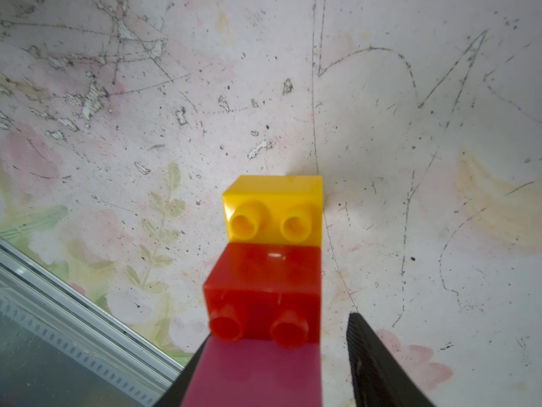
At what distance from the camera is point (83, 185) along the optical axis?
0.777 feet

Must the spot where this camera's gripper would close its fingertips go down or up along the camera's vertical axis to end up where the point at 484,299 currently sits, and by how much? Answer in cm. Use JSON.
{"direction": "down", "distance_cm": 3.1}

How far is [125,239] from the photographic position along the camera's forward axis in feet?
0.835

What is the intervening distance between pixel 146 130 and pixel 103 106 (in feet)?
0.130

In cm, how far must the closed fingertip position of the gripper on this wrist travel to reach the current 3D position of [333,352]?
20.3

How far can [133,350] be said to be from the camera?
0.333 metres

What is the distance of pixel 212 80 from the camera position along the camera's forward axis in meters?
0.172

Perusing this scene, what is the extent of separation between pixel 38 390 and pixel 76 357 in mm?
148

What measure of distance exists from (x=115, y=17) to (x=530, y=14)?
0.267 meters

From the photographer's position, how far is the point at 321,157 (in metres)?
0.175

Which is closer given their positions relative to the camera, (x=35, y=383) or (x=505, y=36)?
(x=505, y=36)

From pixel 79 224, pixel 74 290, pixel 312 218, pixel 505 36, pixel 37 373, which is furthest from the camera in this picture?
pixel 37 373

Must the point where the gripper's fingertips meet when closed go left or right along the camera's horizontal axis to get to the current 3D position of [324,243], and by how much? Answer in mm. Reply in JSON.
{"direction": "right", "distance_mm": 42}

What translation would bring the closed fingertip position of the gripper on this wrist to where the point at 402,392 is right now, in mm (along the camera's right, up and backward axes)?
(26, 3, 38)

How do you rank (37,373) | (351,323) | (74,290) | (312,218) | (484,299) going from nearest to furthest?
(312,218) < (351,323) < (484,299) < (74,290) < (37,373)

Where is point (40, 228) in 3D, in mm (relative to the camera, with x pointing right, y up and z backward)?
(-255, -25, -274)

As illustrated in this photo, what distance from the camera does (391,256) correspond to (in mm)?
195

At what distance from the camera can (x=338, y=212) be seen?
7.47 inches

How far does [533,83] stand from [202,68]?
219mm

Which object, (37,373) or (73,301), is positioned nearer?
(73,301)

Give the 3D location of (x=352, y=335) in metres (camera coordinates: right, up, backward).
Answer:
(0.033, -0.049, -0.089)

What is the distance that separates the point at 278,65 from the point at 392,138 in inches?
3.75

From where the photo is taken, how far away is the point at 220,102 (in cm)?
17.6

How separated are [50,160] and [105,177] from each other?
56 millimetres

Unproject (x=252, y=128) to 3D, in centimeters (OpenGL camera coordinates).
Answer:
(-1.3, 5.5, -17.9)

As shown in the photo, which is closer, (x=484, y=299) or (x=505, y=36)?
(x=505, y=36)

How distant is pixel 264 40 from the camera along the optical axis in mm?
154
